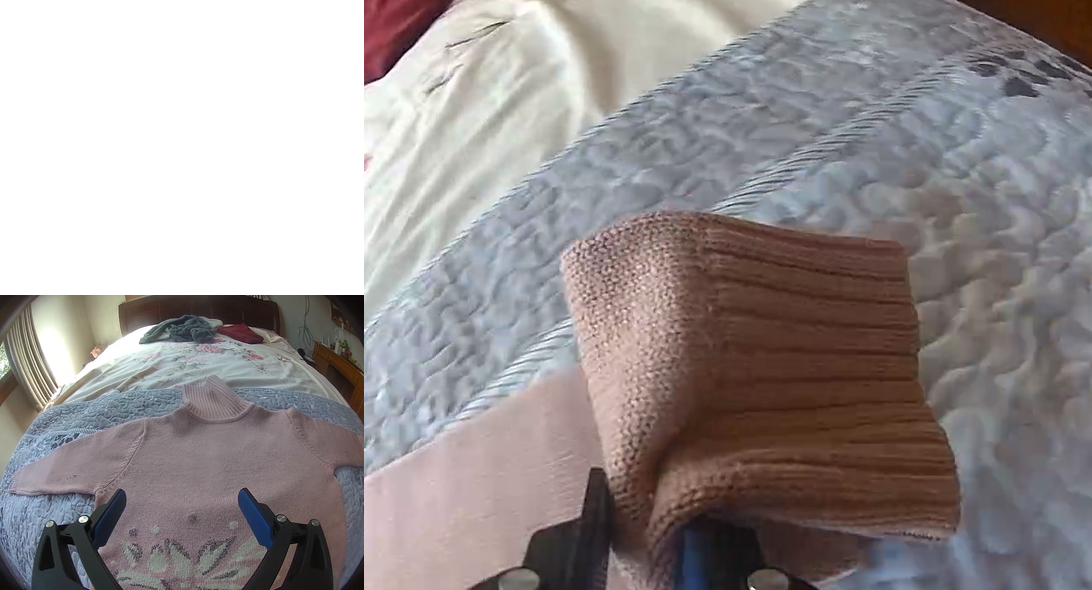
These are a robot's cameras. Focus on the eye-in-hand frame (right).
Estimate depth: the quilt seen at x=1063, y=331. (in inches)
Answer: 6.8 inches
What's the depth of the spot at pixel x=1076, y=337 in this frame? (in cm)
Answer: 17.1 centimetres
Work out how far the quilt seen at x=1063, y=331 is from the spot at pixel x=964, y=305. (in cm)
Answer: 4.4 centimetres
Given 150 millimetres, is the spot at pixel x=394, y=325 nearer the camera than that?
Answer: no
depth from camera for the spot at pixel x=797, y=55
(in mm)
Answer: 324 millimetres
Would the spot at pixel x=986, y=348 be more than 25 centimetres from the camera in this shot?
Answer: no
